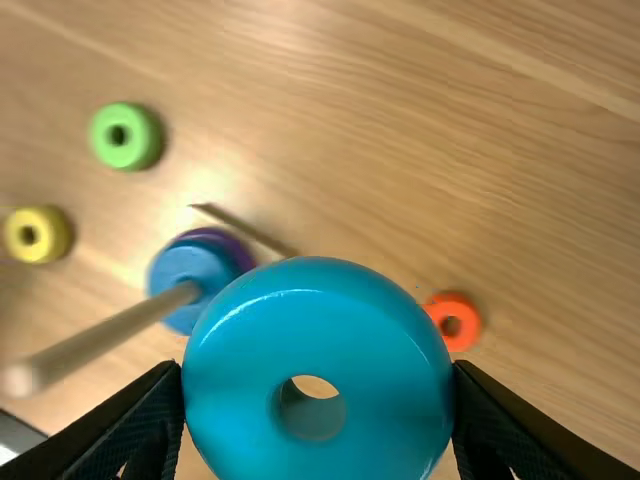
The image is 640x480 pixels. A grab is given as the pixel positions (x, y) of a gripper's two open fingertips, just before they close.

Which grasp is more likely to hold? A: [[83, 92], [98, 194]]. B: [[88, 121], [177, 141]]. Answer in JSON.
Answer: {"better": "B", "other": "misses"}

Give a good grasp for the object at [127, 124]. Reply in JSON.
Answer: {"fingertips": [[124, 182], [138, 92]]}

